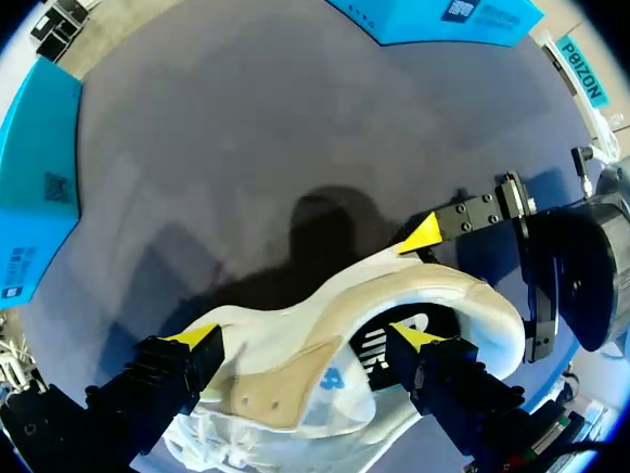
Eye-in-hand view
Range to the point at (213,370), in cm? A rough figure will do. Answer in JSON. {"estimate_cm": 8}
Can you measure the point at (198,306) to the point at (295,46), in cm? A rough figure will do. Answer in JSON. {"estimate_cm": 27}
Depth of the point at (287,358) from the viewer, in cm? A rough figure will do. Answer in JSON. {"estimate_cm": 9}
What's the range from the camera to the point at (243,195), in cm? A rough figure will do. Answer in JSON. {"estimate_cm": 18}
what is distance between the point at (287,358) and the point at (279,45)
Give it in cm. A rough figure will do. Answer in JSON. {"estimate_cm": 27}
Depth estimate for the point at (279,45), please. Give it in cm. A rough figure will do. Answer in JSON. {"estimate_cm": 18}
